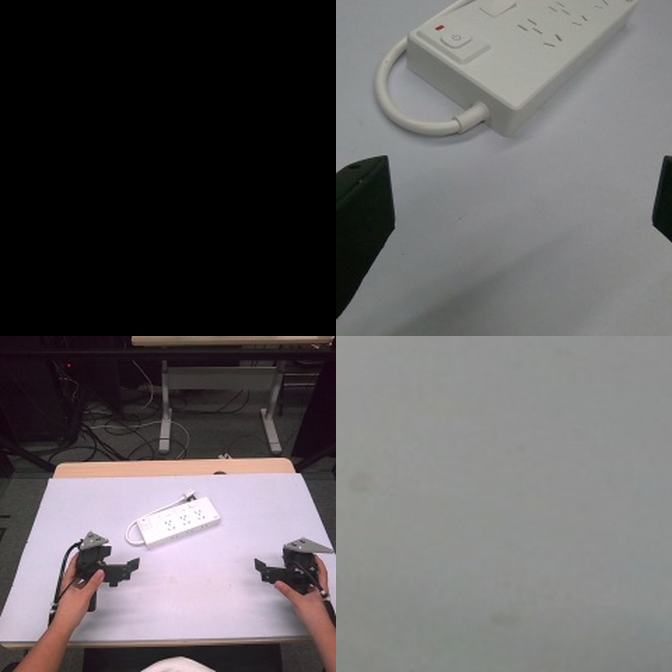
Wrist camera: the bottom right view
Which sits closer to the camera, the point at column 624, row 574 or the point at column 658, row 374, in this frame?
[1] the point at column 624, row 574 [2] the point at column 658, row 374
[1]
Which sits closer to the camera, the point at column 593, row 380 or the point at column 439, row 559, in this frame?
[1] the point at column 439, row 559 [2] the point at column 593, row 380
[1]
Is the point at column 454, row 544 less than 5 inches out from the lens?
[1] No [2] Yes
[1]
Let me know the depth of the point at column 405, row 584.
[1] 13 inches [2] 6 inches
[2]
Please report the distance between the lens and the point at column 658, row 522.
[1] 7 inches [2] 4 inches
[1]
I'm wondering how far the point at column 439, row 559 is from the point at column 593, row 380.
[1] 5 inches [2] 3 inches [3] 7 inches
[2]
